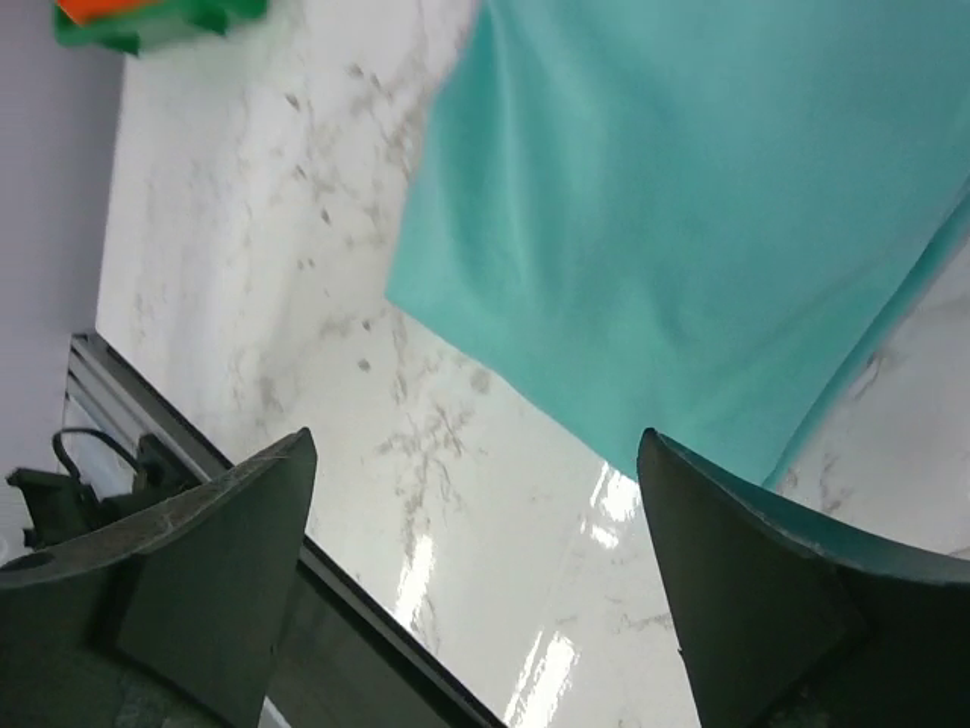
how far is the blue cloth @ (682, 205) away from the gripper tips 137 mm
